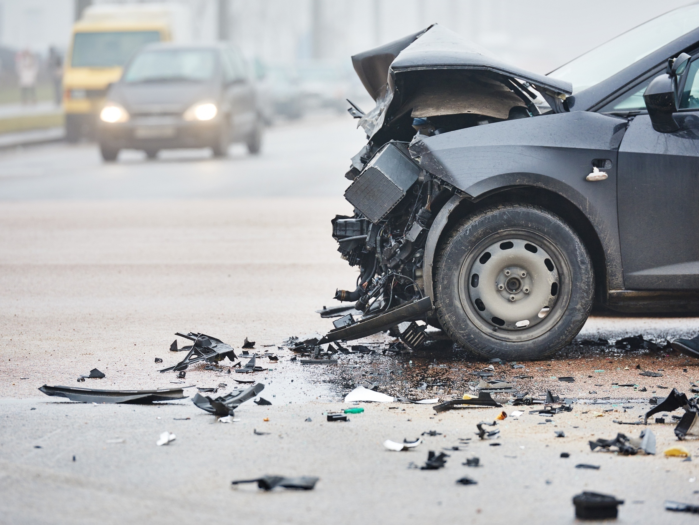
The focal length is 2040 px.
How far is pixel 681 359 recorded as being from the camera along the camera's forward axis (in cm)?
1167

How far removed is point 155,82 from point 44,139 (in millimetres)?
14591

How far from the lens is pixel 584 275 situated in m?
11.0

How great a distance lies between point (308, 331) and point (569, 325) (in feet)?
8.76

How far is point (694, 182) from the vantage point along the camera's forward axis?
10.8 meters

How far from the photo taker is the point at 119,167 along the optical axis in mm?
39762

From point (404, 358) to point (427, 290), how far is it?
29.3 inches

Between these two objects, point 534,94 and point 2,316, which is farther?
point 2,316

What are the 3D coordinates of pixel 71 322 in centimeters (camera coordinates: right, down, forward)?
(-190, 41, 1401)

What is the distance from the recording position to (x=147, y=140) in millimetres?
39792

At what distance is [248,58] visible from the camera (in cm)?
5454

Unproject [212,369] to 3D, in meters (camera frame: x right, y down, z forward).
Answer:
(-0.76, 0.59, 11.31)

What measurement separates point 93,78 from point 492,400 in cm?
4150

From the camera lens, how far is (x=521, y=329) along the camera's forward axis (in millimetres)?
11263

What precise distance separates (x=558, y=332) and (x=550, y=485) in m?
3.75

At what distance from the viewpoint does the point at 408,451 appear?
26.9ft

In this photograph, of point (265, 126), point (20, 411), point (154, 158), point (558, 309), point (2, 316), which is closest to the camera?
point (20, 411)

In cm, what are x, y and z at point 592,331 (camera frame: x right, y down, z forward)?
(161, 46, 1350)

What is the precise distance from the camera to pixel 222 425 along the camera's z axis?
8.95 m

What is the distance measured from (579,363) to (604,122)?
54.8 inches

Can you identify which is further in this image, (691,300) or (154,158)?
(154,158)

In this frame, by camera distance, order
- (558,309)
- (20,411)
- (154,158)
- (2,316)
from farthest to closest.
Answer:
1. (154,158)
2. (2,316)
3. (558,309)
4. (20,411)

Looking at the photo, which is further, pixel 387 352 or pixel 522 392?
pixel 387 352
